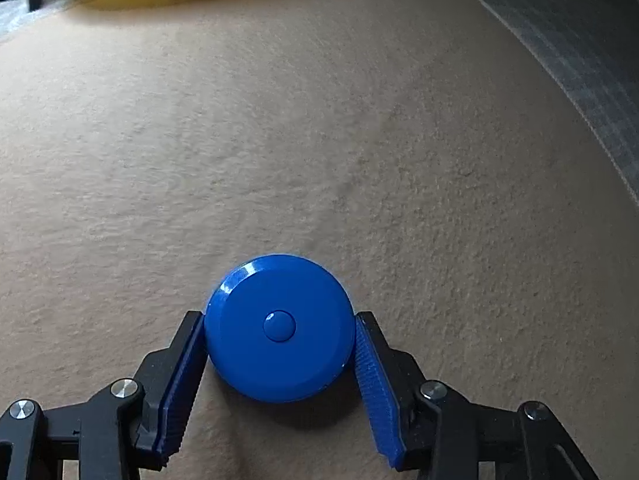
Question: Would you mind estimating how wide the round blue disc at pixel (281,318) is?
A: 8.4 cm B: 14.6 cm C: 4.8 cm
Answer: C

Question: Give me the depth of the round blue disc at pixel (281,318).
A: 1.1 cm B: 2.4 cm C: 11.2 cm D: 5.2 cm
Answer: C

